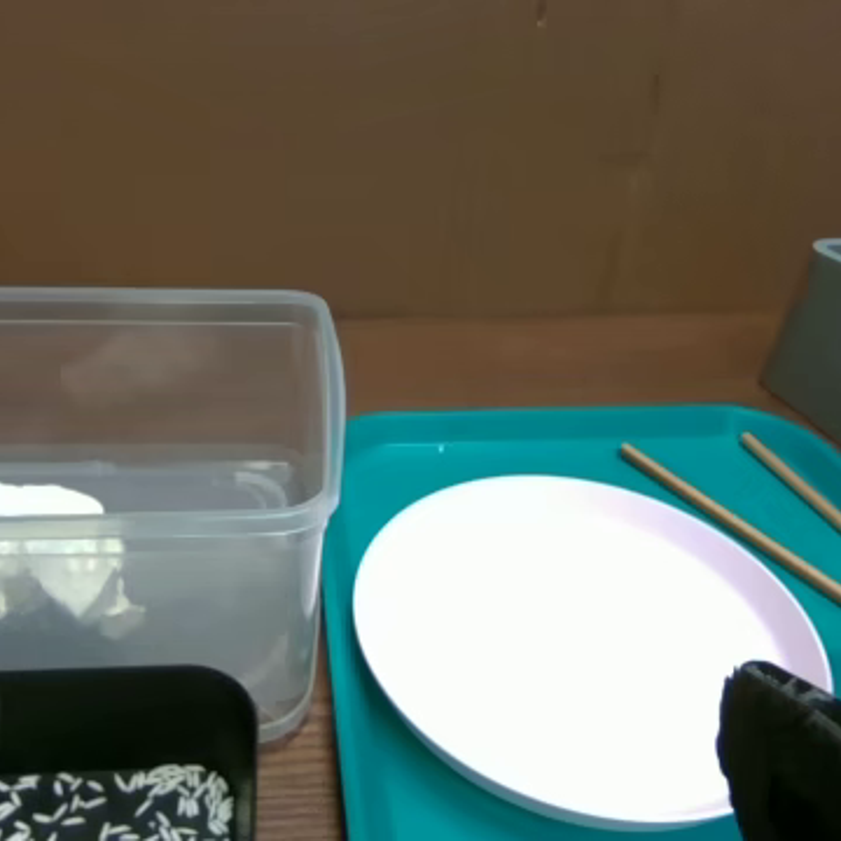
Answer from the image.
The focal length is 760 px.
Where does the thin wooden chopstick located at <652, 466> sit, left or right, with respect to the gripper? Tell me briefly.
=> I'd say right.
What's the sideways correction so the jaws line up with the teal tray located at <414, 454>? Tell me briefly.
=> Around 0.03 metres right.
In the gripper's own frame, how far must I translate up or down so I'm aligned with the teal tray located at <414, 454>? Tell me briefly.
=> Go 0.14 metres down.
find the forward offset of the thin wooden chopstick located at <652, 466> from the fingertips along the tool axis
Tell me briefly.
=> Still 0.30 metres.
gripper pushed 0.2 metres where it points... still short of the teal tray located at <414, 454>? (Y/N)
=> Y.
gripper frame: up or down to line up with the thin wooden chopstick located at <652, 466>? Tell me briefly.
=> It's down in the gripper's frame.
